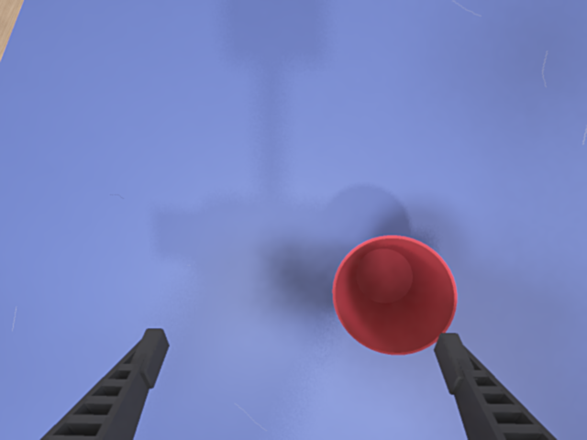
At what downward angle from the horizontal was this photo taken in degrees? 79
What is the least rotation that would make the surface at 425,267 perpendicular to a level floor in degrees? 12
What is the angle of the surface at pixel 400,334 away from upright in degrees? 9
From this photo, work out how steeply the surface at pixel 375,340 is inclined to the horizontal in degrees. 84
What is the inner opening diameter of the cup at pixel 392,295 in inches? 1.9
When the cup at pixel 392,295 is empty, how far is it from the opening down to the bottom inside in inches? 1.9
